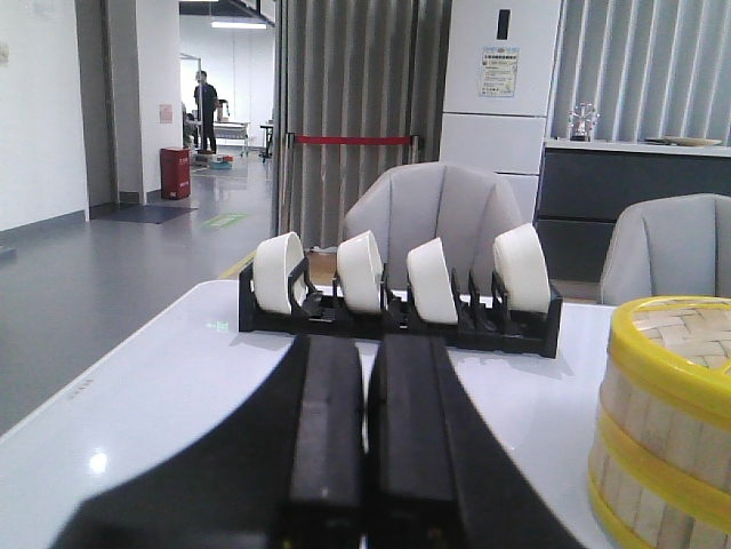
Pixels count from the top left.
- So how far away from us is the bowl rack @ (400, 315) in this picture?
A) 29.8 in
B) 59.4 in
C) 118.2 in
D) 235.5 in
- A
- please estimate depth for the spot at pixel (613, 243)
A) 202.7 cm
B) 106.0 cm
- B
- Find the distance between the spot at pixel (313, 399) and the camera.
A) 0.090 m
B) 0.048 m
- A
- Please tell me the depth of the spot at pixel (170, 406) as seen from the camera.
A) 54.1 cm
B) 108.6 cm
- A
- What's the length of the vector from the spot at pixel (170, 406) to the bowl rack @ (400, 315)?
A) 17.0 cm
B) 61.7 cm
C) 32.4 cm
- C
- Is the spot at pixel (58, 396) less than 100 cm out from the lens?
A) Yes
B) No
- A
